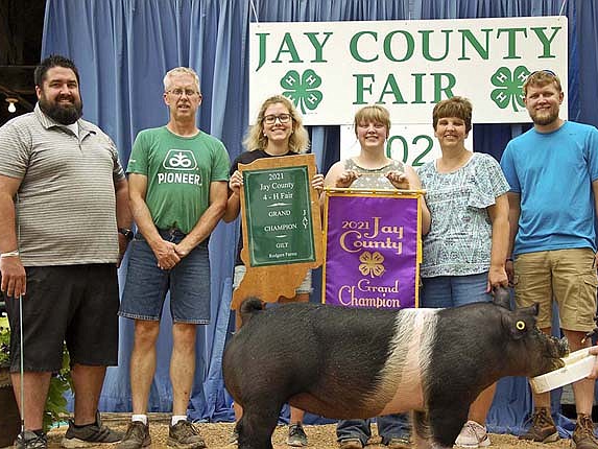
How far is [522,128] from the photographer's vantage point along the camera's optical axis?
16.6 feet

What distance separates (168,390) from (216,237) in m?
1.06

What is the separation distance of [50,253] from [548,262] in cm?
259

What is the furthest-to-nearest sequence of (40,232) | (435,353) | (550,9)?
1. (550,9)
2. (40,232)
3. (435,353)

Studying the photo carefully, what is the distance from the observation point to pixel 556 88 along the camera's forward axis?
419cm

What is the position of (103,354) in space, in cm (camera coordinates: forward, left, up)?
(396, 100, -66)

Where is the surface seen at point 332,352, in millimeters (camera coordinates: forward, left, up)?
(2818, -121, -465)

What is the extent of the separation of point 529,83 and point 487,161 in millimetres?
544

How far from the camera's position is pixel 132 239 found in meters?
4.24

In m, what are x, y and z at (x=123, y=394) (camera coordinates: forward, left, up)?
(5.13, 1.16, -1.12)

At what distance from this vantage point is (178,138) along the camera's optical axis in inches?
163

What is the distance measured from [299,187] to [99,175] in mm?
1011

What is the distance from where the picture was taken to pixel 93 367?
399 centimetres

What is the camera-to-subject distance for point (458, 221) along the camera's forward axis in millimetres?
4012

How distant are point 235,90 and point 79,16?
118 centimetres

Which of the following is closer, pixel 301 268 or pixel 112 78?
pixel 301 268

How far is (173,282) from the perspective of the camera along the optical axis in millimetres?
4093

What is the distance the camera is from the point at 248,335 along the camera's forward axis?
9.33 feet

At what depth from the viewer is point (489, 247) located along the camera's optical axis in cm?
401

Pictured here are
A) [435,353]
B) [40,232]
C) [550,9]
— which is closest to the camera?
[435,353]

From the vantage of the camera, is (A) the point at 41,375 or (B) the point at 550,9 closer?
(A) the point at 41,375

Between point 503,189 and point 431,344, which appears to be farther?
point 503,189

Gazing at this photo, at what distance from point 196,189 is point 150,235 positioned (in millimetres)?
346
